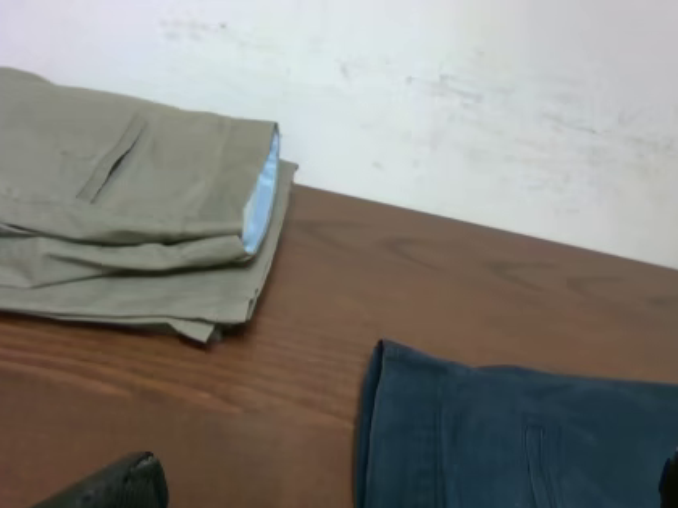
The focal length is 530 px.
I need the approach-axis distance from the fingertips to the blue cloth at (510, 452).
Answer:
Approx. 7.2in
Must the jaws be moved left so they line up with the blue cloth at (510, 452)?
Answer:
No
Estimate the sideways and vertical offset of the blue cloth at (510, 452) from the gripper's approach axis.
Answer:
Right 2.4in, then down 6.5in
